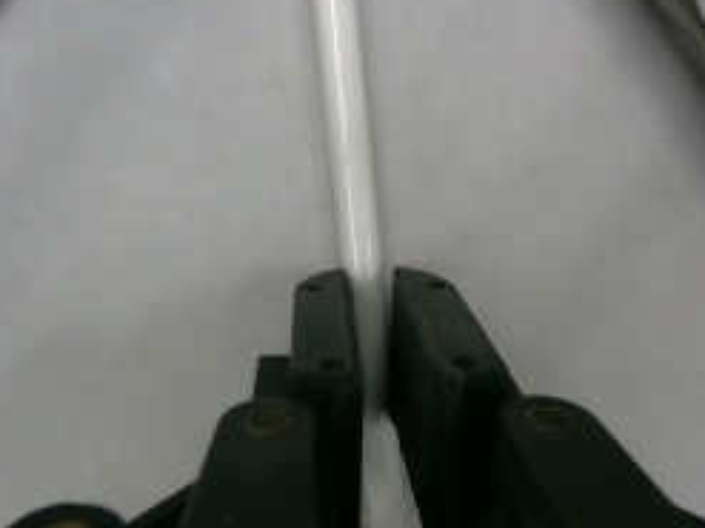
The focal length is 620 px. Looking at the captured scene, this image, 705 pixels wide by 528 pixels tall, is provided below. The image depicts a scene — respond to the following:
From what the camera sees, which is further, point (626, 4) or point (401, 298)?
point (626, 4)

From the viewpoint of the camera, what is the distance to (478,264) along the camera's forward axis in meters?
0.112

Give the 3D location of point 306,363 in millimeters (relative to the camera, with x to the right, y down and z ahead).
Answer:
(-6, 12, 73)

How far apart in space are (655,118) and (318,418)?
8.5cm

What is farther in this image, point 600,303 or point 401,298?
point 600,303

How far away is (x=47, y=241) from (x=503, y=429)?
0.270 feet

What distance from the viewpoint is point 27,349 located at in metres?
0.105

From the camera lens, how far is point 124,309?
0.107 m

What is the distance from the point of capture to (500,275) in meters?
0.113

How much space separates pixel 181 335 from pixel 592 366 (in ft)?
0.245

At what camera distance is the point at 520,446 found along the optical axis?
0.212 ft

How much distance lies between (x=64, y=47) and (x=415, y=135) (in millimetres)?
63

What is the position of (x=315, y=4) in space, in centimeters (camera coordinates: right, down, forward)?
(-0.7, -4.5, 10.9)

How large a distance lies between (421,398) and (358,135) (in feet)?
0.167

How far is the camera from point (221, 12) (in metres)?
0.108

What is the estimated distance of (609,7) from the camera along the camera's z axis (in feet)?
0.373

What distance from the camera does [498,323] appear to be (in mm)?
113

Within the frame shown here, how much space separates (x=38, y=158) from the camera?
0.105 m

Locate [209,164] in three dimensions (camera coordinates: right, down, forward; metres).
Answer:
(-0.025, -0.017, 0.108)
